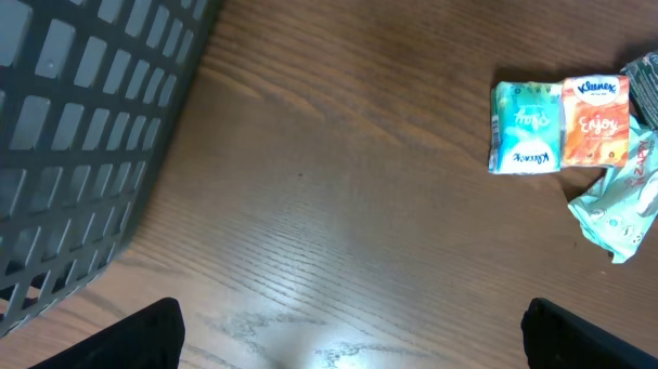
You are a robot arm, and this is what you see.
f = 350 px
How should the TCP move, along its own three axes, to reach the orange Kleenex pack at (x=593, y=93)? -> Right 0.196 m, up 0.023 m and forward 0.218 m.
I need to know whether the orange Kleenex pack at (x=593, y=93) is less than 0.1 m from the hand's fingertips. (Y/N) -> N.
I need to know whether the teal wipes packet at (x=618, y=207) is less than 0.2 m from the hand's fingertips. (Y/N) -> N.
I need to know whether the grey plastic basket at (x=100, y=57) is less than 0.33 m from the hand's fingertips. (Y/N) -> Y.
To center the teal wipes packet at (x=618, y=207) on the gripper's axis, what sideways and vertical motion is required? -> Right 0.218 m and down 0.061 m.
